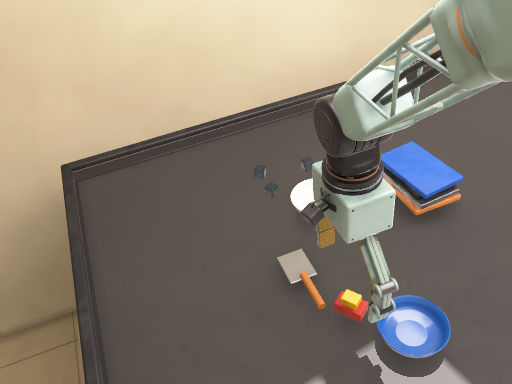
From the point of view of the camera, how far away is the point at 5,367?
1895mm

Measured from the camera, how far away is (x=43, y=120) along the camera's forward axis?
1.52 meters

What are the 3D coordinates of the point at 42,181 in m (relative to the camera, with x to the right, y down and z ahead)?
(-0.718, -0.035, 1.650)

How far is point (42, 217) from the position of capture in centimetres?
173.4

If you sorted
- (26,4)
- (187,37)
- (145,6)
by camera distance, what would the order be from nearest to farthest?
(26,4), (145,6), (187,37)

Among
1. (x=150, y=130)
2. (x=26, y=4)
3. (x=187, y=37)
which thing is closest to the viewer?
(x=26, y=4)

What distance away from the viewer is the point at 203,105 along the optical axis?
1695 mm

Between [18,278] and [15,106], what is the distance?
28.49 inches

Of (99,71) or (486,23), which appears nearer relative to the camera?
(486,23)

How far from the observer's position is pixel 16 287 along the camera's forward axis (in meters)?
1.88

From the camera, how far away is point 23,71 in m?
1.42

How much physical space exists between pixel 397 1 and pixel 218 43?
26.08 inches

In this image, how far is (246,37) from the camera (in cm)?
160.1

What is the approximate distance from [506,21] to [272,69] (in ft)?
4.69

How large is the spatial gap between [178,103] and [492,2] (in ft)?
4.62

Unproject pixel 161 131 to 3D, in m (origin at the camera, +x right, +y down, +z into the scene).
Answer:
(-0.327, -0.209, 1.698)

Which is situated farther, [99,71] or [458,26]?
[99,71]

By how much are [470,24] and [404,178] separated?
796mm

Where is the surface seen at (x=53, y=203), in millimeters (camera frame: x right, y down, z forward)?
(-709, 40, 1716)

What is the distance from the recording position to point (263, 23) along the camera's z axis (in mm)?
1593

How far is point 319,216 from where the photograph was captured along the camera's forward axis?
2.400ft

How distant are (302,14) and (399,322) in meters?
1.10

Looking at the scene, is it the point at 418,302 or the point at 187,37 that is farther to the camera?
the point at 187,37
